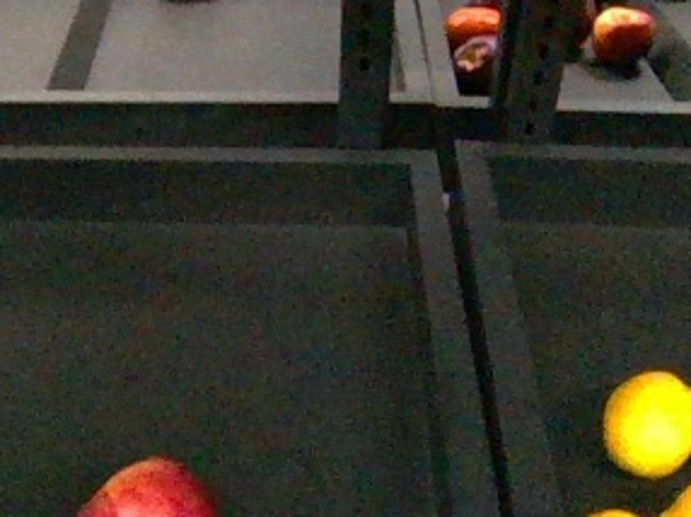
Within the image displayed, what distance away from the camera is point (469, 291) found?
772 mm

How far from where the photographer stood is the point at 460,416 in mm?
637

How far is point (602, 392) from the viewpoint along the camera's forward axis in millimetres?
735

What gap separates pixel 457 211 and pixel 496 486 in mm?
314

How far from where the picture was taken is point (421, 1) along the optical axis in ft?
4.023

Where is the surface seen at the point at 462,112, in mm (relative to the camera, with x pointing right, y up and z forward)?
(112, 142, 957)

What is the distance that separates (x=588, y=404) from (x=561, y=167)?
267 millimetres

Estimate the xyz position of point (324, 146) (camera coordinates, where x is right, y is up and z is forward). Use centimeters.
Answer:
(-2.3, 11.4, 98.5)

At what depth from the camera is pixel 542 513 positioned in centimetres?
56.0

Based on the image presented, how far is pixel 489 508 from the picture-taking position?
0.567m

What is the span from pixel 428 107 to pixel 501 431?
43.7 centimetres

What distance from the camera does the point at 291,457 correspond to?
66.8 centimetres

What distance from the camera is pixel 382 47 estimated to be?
0.867m

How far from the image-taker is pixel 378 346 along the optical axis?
776mm

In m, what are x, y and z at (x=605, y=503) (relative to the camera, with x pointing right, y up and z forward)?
(0.167, -0.159, 0.640)
